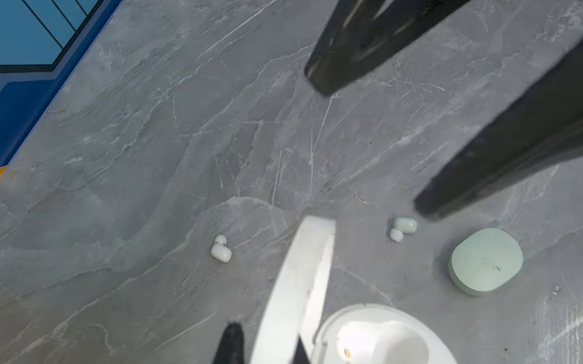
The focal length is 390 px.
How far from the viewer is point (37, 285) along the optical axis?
16.72 inches

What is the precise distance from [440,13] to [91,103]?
53.7 cm

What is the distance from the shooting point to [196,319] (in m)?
0.39

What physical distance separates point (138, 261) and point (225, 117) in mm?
187

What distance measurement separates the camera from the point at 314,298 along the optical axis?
3.88 inches

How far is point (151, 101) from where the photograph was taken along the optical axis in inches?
20.33

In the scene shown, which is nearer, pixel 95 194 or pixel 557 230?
pixel 557 230

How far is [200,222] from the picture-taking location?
430 mm

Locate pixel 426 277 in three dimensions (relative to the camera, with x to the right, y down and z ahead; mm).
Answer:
(120, 78, 377)

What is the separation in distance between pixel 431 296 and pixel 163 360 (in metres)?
0.25

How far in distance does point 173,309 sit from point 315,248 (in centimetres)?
33.4

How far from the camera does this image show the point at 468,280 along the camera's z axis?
1.146 ft

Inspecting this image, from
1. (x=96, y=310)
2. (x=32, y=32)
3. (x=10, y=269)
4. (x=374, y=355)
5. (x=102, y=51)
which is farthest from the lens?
(x=102, y=51)

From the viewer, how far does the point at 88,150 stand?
497 mm

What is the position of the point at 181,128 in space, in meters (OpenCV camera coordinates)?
(-0.145, -0.067, 0.489)

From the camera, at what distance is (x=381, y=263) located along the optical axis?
1.269ft

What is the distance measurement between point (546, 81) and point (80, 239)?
475 mm

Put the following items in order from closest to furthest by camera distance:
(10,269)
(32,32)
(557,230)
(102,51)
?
(557,230), (10,269), (32,32), (102,51)

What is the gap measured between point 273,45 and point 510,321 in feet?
1.29

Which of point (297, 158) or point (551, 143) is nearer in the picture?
point (551, 143)

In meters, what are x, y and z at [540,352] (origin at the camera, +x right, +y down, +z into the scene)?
(0.194, 0.122, 0.344)

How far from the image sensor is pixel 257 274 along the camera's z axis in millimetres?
398

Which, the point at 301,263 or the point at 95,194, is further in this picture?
the point at 95,194
